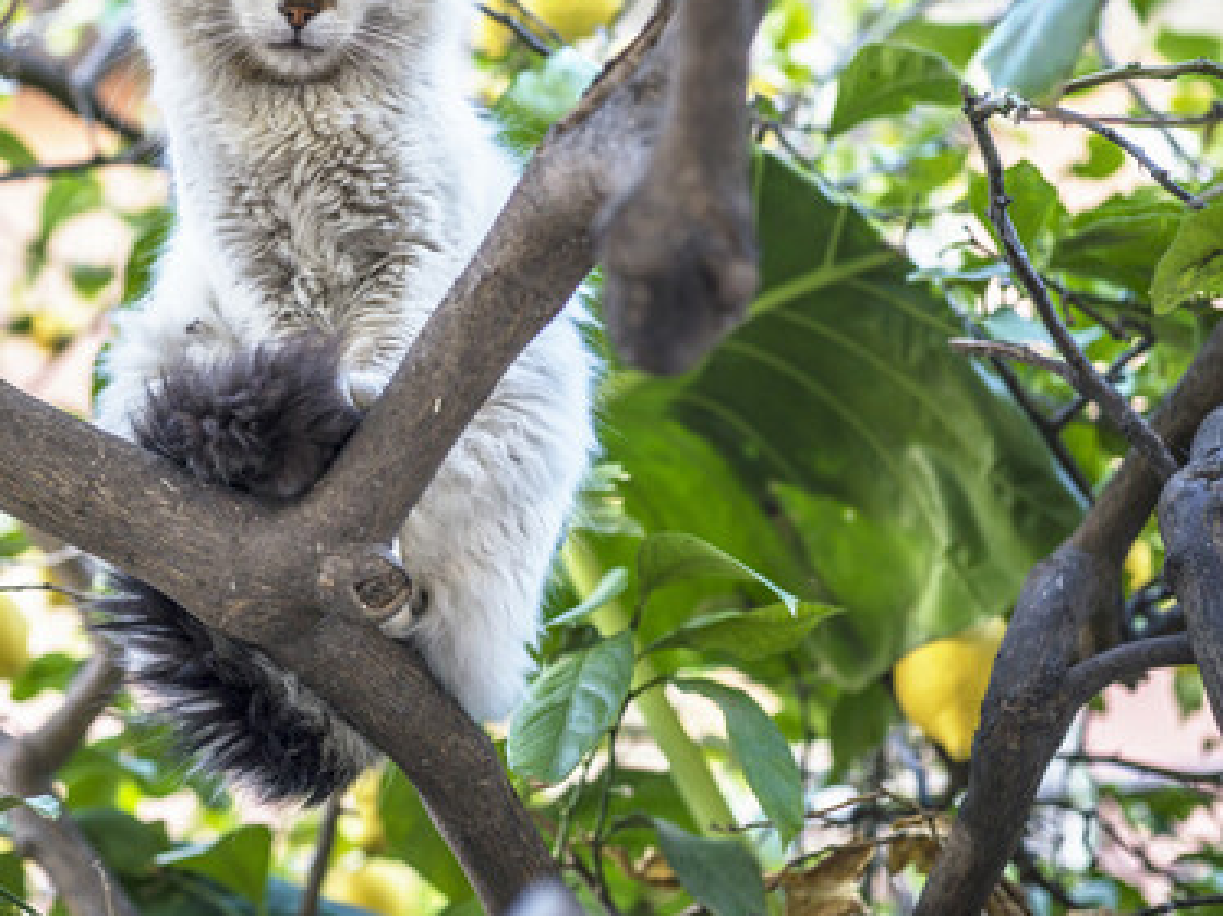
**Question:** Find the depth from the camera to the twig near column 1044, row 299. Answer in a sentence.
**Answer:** The camera is separated from the twig near column 1044, row 299 by 1.102 m.

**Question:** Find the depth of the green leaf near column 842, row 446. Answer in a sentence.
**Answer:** The camera is separated from the green leaf near column 842, row 446 by 1.464 m.

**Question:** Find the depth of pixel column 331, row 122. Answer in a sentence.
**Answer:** The camera is separated from pixel column 331, row 122 by 1.364 m.

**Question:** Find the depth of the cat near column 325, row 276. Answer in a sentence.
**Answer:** The camera is separated from the cat near column 325, row 276 by 1.337 m.

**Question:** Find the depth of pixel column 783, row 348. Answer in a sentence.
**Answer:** The camera is separated from pixel column 783, row 348 by 1.464 m.

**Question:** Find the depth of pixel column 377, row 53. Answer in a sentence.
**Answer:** The camera is separated from pixel column 377, row 53 by 1.413 m.

